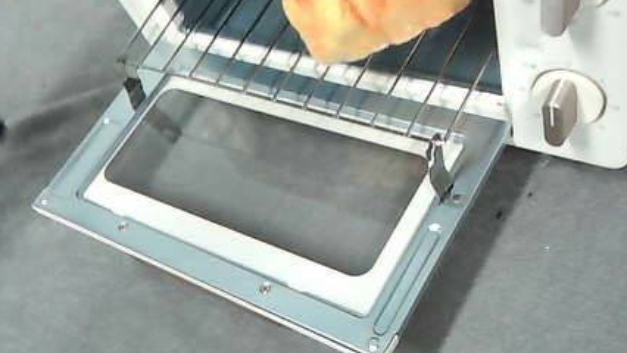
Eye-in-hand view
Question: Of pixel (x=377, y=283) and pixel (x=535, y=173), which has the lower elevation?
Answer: pixel (x=535, y=173)

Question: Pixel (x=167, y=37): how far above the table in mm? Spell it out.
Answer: forty-three millimetres

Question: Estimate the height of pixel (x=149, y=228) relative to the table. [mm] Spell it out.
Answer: forty millimetres

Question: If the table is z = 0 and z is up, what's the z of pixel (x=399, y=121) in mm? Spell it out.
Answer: thirty-six millimetres

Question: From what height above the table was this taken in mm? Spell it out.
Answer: three hundred fifty-five millimetres

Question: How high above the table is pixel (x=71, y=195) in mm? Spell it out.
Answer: forty-two millimetres

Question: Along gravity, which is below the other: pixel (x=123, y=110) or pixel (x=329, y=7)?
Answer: pixel (x=123, y=110)

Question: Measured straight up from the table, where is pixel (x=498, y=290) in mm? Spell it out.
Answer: zero millimetres

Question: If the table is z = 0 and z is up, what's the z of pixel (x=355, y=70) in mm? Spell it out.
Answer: forty-five millimetres

